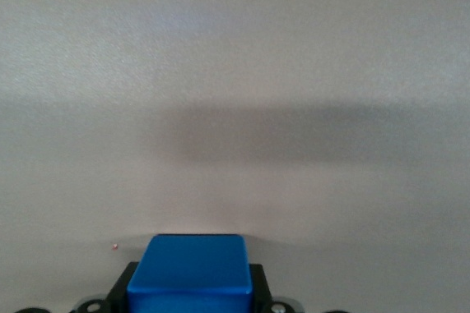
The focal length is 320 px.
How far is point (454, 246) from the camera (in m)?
0.171
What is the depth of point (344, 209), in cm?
16.7
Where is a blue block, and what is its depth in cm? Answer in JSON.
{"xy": [189, 300], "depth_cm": 12.4}
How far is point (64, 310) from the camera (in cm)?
18.3
